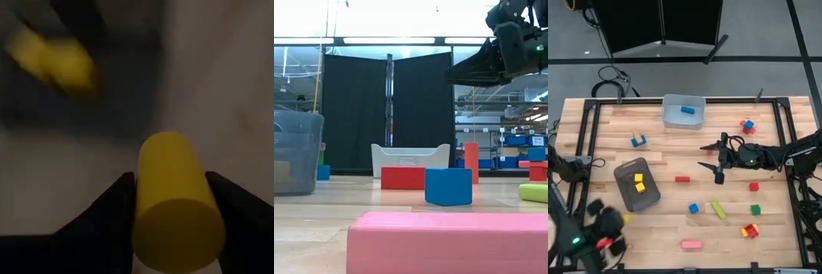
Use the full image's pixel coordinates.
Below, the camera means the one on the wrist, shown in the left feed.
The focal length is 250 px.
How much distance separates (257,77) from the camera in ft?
0.78

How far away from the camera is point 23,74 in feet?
0.93

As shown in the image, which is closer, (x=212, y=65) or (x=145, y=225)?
(x=145, y=225)

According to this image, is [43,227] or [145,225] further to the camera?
[43,227]

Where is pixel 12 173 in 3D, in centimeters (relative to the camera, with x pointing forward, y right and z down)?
(26.1, -12.9, 3.8)

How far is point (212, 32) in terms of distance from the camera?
256mm

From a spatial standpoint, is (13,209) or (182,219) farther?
(13,209)

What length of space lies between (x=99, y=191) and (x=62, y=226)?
0.163 feet

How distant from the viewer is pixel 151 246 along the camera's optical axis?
0.260 feet

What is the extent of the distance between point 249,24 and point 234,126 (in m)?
0.11

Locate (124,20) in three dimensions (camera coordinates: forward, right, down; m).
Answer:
(0.276, -0.014, -0.130)

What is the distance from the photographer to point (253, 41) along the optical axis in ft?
0.81

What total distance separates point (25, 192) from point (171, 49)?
211 millimetres

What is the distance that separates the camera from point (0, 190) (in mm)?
260

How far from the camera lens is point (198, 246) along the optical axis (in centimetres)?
7.8

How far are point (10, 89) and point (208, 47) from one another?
0.722 ft

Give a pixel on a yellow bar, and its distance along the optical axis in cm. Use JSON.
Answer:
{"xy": [174, 201], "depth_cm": 7.4}

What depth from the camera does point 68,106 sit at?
0.868 feet
